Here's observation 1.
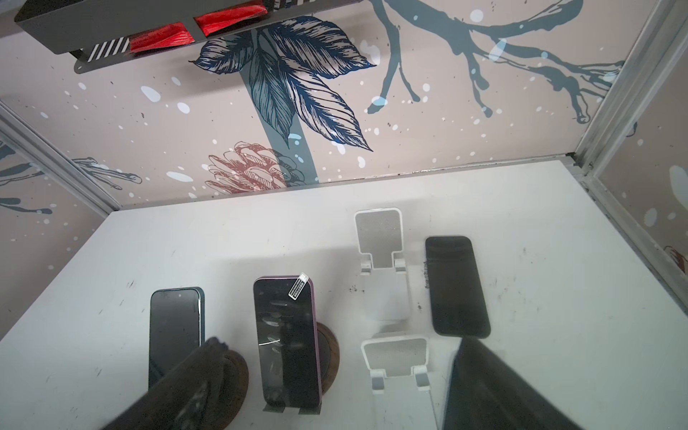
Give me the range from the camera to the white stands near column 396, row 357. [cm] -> It's about 25.0 centimetres away.
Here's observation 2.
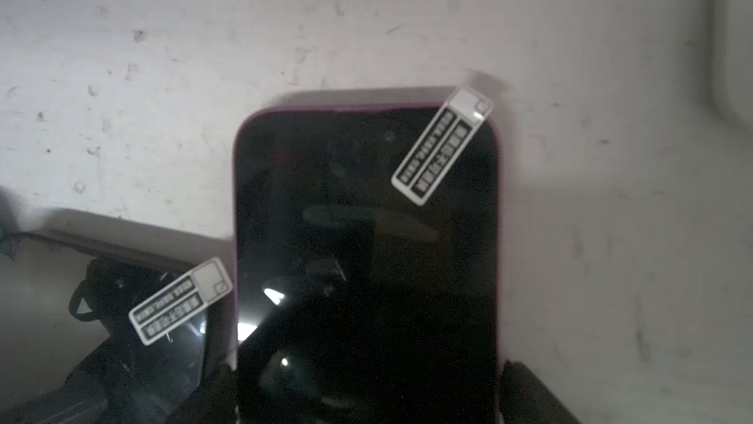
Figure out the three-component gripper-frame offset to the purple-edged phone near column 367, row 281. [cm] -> 0.0 centimetres left, 2.6 centimetres up and 0.8 centimetres forward, relative to the hand.
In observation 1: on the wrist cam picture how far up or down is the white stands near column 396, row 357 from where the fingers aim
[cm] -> The white stands near column 396, row 357 is 15.2 centimetres down.
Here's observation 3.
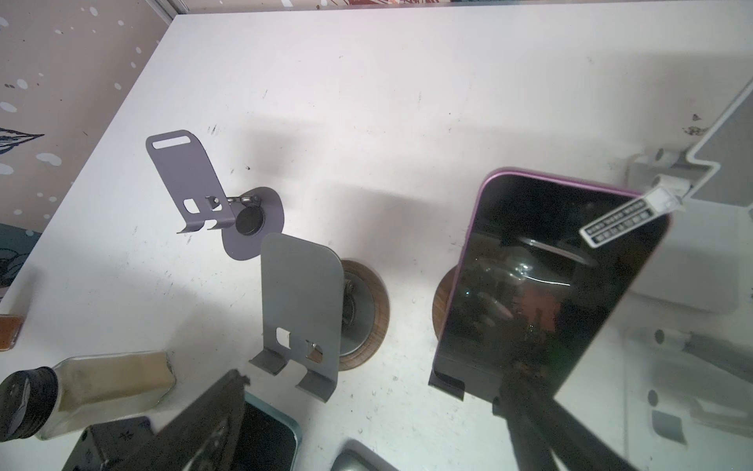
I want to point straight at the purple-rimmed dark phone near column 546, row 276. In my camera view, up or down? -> Camera frame says up.
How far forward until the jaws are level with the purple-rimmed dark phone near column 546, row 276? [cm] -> Close to 4.1 centimetres.
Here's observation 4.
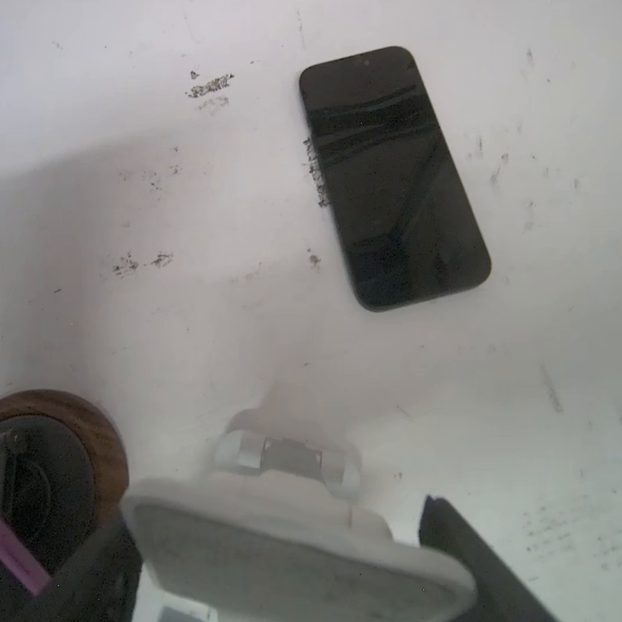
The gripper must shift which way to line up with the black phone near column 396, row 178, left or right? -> Looks like right.
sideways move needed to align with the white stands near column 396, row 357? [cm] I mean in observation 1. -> Best guess: 5.8 centimetres right.
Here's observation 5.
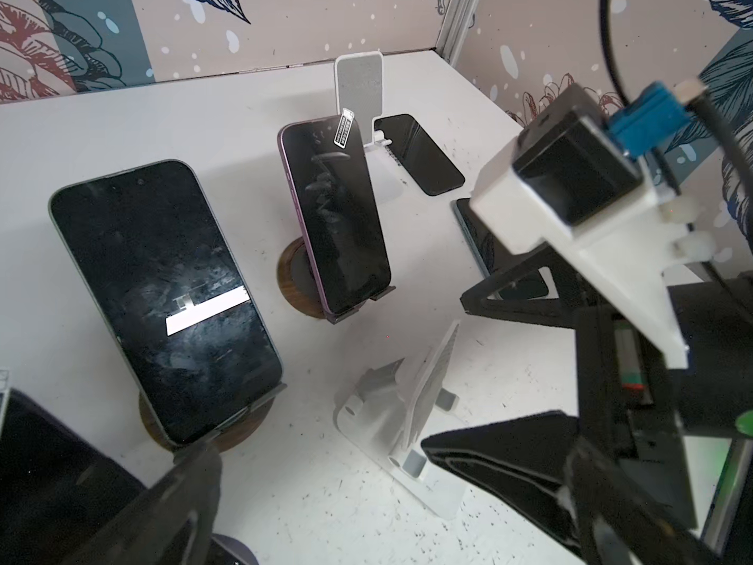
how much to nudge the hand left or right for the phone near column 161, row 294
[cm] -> Something like 12.8 centimetres left.
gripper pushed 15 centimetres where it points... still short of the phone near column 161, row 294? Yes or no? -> no
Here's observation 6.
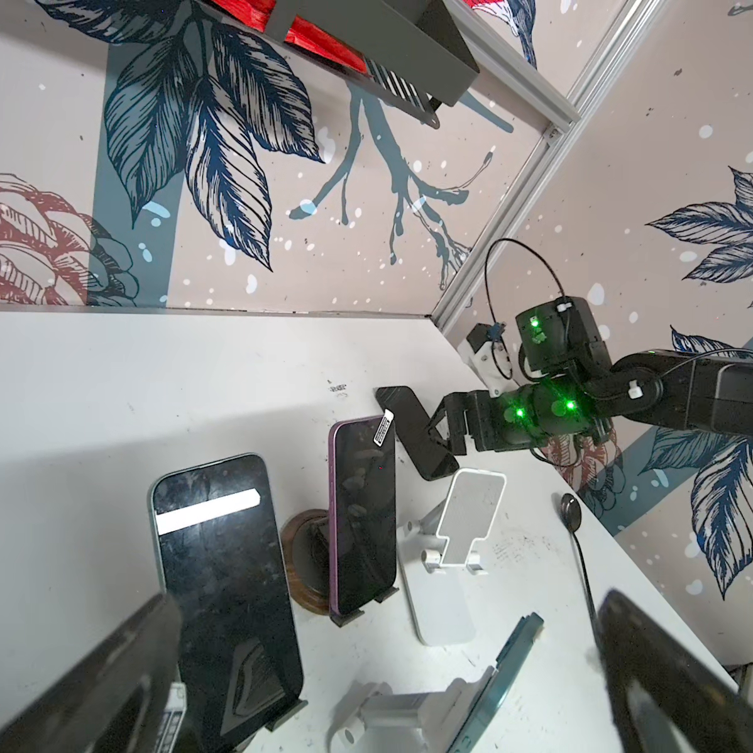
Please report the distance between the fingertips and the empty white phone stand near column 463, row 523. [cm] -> About 34.2 centimetres from the empty white phone stand near column 463, row 523.
